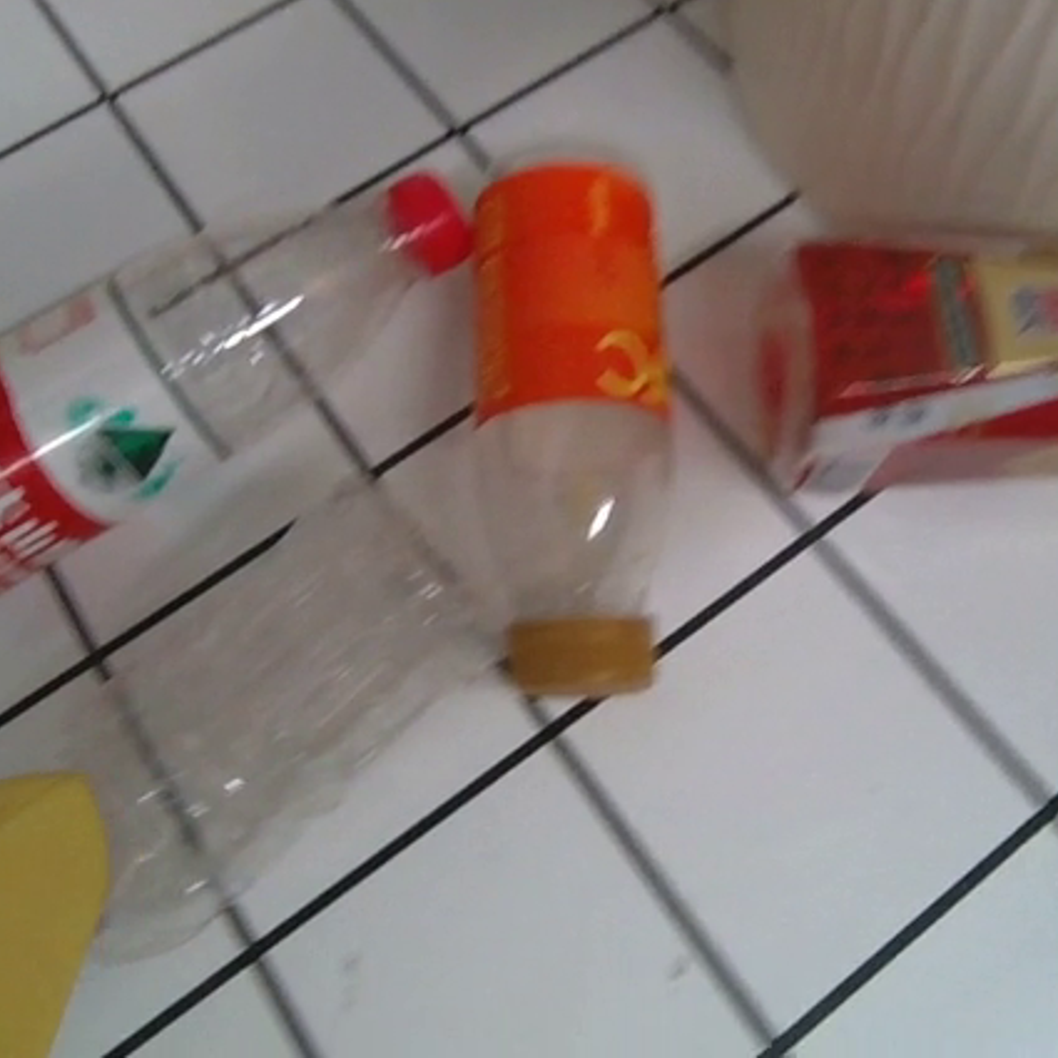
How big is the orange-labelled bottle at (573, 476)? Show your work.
Physical span: about 15.2 cm
Edges: (573, 158), (573, 693)
Span in the image = 693 - 158 = 535 px
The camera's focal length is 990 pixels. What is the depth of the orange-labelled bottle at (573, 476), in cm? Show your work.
Depth = focal length * physical span / span in the image = 990 * 15.2 / 535 = 28.1 cm
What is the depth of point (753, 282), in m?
0.341
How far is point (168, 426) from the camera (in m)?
0.275
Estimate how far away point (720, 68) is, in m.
0.377
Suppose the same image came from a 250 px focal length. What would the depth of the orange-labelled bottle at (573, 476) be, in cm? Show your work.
Depth = focal length * physical span / span in the image = 250 * 15.2 / 535 = 7.1 cm
